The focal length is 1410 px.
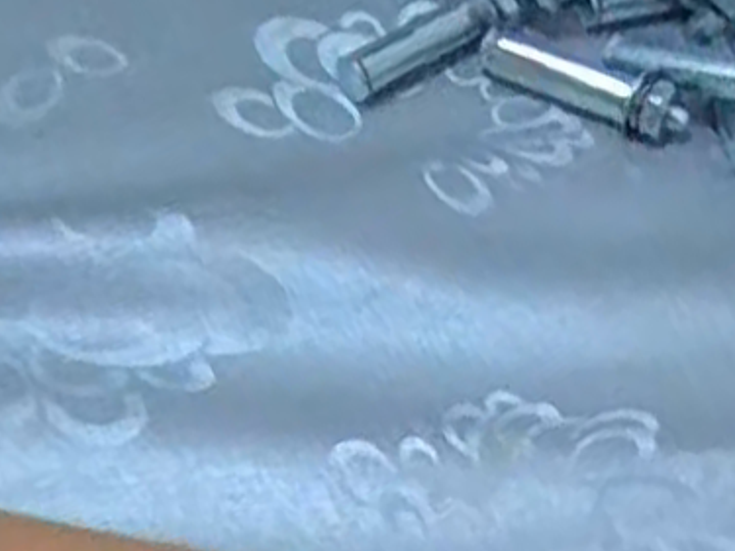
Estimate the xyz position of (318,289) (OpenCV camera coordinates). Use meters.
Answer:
(-0.011, 0.003, 0.306)

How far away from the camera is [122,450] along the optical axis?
0.917 feet

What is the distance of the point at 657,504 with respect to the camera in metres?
0.272

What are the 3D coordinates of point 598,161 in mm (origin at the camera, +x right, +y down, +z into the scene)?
(57, -28, 343)

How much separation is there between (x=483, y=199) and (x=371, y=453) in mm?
73

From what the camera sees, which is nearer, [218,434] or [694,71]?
[218,434]

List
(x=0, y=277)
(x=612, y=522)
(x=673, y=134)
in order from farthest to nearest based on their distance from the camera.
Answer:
(x=673, y=134) → (x=0, y=277) → (x=612, y=522)

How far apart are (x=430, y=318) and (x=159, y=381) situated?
58mm

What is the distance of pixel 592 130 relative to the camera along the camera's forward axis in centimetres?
34.9

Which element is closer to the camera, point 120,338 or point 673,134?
point 120,338

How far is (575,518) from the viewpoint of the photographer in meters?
0.270

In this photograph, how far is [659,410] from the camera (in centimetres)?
28.9

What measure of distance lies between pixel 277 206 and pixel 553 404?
0.082 meters

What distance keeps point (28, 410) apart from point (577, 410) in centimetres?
11.0

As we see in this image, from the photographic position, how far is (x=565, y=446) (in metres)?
0.279

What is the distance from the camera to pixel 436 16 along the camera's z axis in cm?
36.0

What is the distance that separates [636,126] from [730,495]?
10.1 cm

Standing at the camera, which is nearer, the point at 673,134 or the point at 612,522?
the point at 612,522

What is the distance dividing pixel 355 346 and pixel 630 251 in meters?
0.073

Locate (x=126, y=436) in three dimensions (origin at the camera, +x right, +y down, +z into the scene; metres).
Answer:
(-0.047, 0.032, 0.281)

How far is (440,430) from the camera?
282 millimetres

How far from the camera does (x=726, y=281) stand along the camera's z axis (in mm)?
319

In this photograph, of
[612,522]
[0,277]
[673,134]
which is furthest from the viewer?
[673,134]
